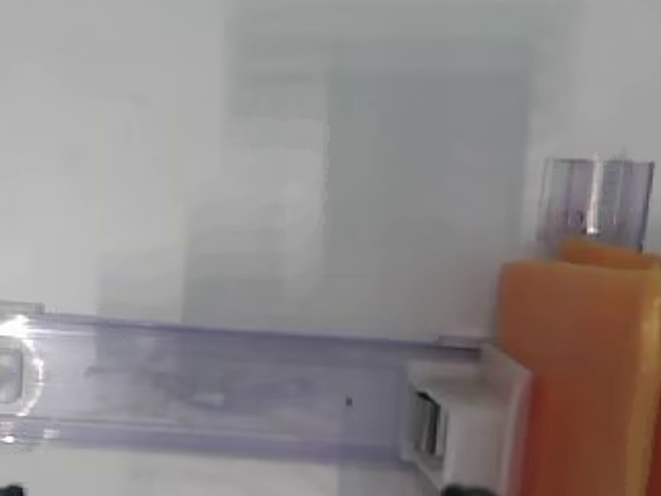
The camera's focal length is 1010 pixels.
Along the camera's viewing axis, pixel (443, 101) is 264 millimetres out.
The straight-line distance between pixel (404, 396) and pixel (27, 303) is 102 millimetres.
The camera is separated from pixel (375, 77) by 262 millimetres.
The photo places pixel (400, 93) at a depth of 263 millimetres.
